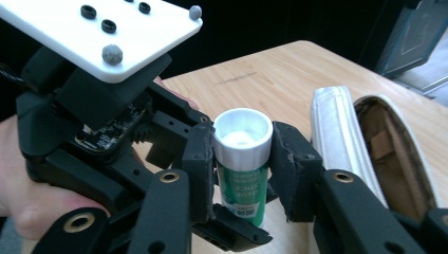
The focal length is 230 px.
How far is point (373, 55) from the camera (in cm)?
120.9
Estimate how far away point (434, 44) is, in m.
1.461
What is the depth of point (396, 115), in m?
0.199
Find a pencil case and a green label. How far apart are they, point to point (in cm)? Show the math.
Pencil case: at (383, 155), depth ≈ 20.0 cm
Green label: at (243, 184), depth ≈ 11.4 cm
Gap across the image ≈ 13.0 cm
Depth gap = 20.0 - 11.4 = 8.6 cm
Total distance = √(gap across the image² + depth gap²) = √(13.0² + 8.6²) = 15.6 cm
